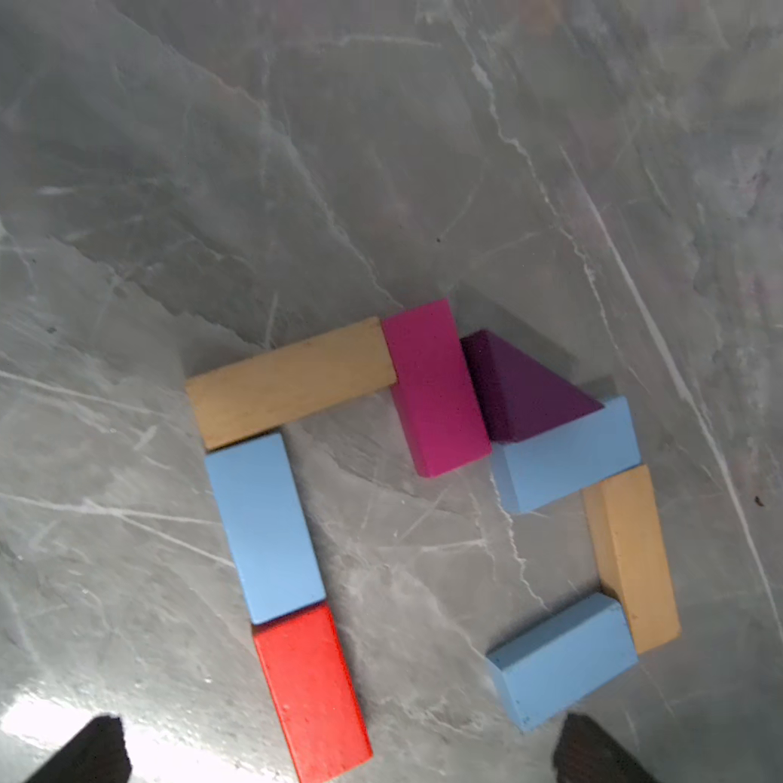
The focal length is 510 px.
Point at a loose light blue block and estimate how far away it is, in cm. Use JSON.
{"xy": [564, 660], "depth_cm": 21.3}
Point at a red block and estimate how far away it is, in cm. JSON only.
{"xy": [310, 692], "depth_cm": 18.9}
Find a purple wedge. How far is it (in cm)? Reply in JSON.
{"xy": [521, 390], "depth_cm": 19.0}
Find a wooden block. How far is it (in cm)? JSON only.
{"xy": [295, 382], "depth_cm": 18.6}
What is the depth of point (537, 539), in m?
0.225
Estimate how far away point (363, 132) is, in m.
0.203
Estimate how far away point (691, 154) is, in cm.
23.7
